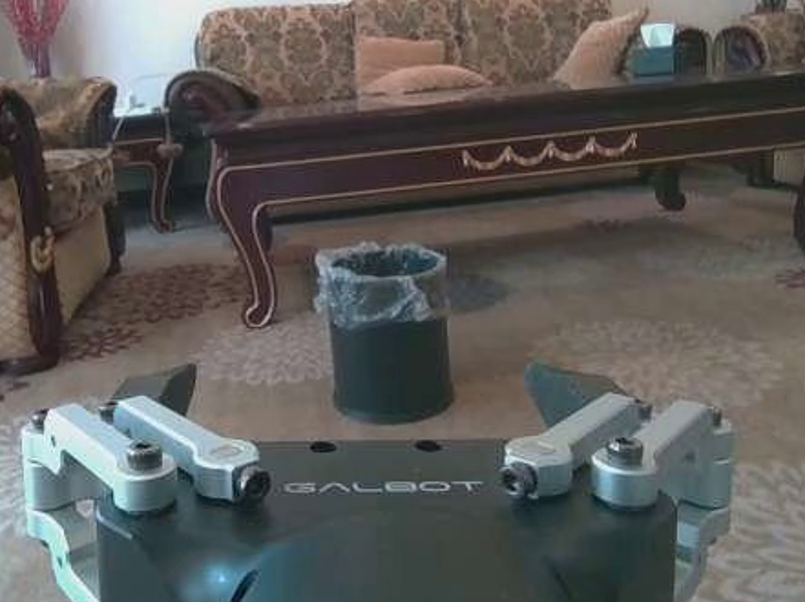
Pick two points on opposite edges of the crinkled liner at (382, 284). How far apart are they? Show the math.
Real span ~ 22.3 cm
Edge pixels: (317, 288), (445, 282)
Span in pixels = sqrt((445 - 317)**2 + (288 - 282)**2) = 128 px
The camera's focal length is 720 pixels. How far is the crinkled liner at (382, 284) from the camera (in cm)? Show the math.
Depth = focal length * real span / span in pixels = 720 * 22.3 / 128 = 125.4 cm
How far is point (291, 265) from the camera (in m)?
2.363
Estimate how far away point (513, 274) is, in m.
2.043
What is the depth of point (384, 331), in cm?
120.9
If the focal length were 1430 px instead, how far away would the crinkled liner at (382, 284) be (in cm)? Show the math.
Depth = focal length * real span / span in pixels = 1430 * 22.3 / 128 = 249.1 cm
